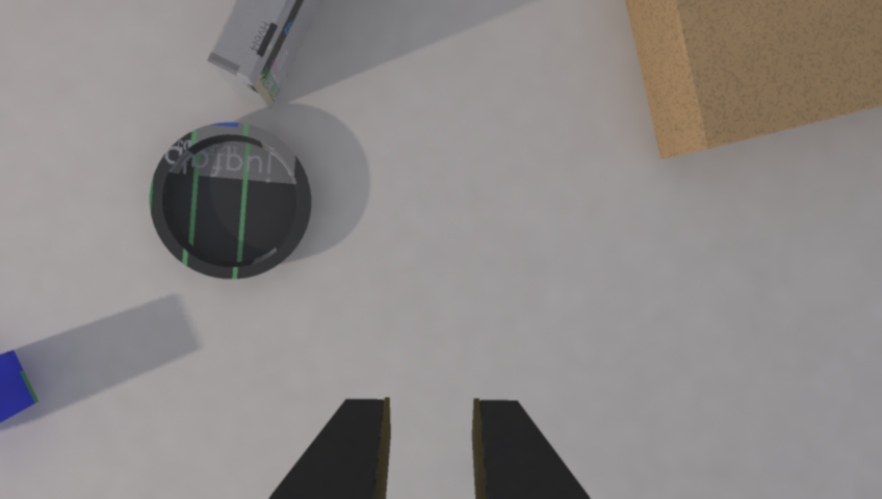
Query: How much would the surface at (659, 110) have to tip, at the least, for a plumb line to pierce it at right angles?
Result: around 90 deg
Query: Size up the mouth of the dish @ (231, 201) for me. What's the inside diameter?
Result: around 44 millimetres
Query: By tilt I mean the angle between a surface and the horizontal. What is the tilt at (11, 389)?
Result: around 90 deg
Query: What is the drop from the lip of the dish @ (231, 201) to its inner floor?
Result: around 7 millimetres
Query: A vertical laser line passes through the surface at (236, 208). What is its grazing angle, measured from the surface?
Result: around 90 deg
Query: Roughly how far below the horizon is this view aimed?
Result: around 82 deg
